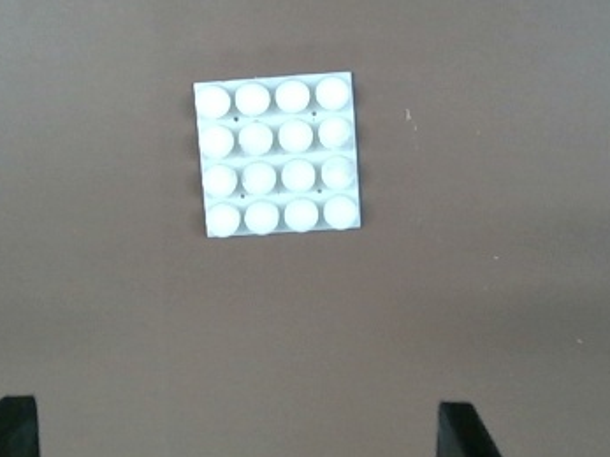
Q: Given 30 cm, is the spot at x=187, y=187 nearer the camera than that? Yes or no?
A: no
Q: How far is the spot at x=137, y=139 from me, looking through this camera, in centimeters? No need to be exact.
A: 55 cm
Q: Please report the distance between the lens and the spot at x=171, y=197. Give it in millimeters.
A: 564 mm
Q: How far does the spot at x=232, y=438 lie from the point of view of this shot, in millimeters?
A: 607 mm
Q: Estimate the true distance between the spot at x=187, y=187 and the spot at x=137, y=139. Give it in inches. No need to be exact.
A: 2 in
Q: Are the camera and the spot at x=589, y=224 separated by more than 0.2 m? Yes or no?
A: yes
